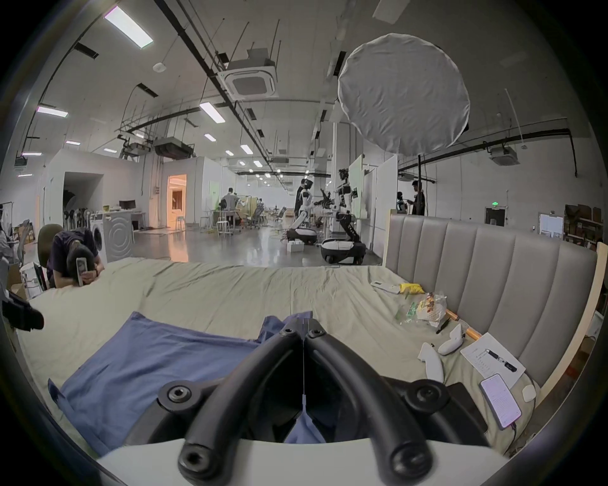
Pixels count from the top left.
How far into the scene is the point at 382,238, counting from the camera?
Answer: Its depth is about 300.1 centimeters.
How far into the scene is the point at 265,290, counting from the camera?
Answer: Its depth is about 74.7 centimeters.
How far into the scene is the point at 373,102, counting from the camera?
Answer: Its depth is about 84.5 centimeters.
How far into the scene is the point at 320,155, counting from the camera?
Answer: Its depth is about 690.7 centimeters.
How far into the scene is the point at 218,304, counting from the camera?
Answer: Its depth is about 58.9 centimeters.
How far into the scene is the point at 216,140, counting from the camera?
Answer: Its depth is about 627.0 centimeters.
